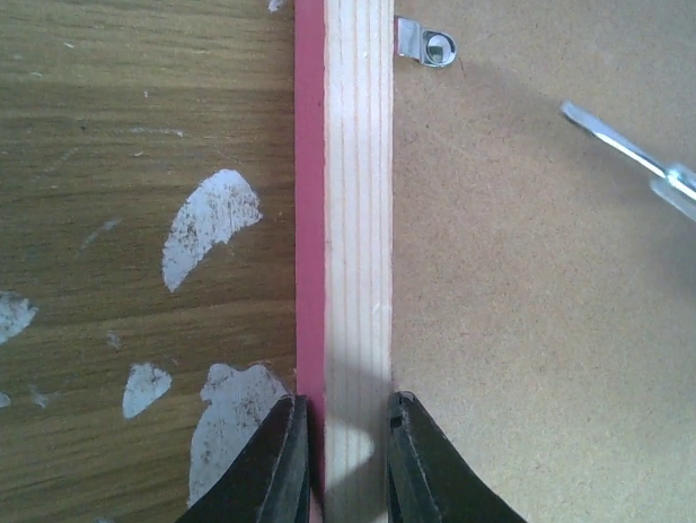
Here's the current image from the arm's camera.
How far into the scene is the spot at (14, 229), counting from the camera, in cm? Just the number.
7.8
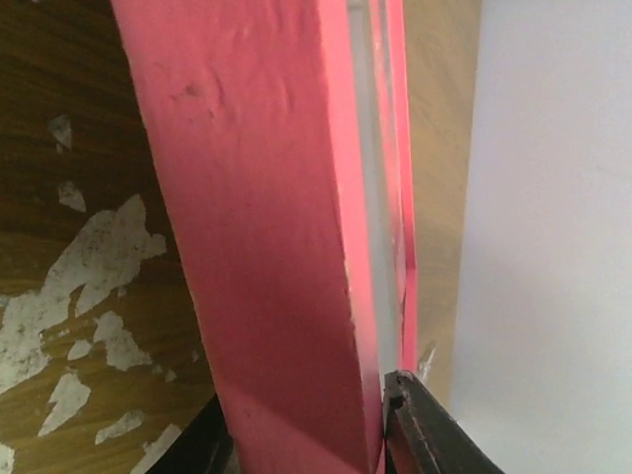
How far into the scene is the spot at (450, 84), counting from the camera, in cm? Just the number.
56.7
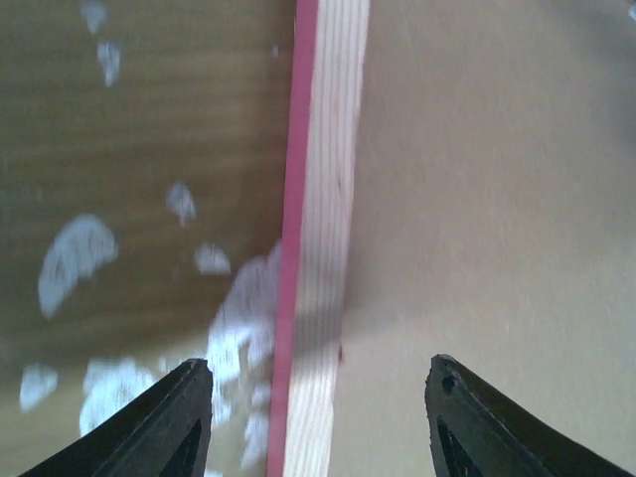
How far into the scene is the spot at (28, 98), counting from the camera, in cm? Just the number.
9.3
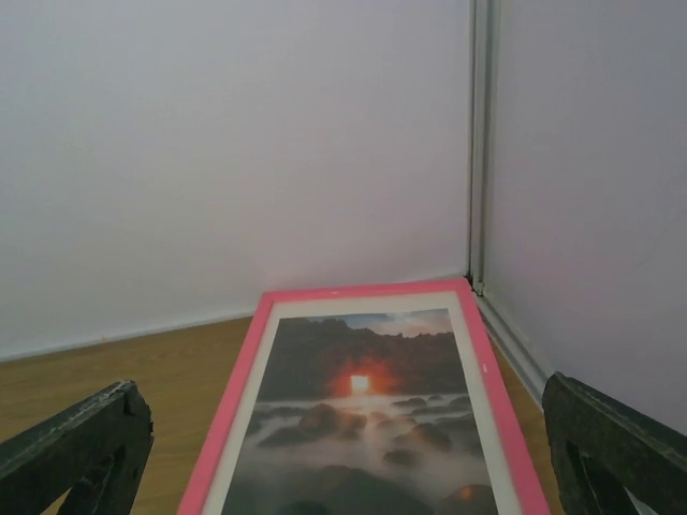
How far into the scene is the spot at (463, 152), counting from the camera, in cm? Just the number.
62.6
